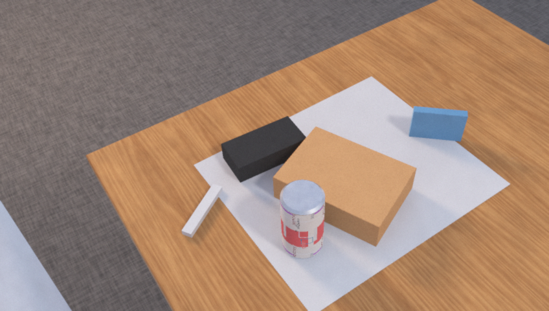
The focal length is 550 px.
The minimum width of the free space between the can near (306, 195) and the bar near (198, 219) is 0.14 meters.
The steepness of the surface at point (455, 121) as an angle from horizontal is 90 deg.
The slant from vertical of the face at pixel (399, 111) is 90 deg.
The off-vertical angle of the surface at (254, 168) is 0 deg.
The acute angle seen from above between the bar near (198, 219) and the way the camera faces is 27 deg.
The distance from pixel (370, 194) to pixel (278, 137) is 0.21 meters.
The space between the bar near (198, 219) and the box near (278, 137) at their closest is 0.03 meters.
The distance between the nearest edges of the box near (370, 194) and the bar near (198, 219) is 0.09 meters.
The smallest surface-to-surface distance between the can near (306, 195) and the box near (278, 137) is 0.13 meters.
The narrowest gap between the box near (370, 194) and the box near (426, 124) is 0.11 meters.
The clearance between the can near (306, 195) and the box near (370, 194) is 0.02 meters.
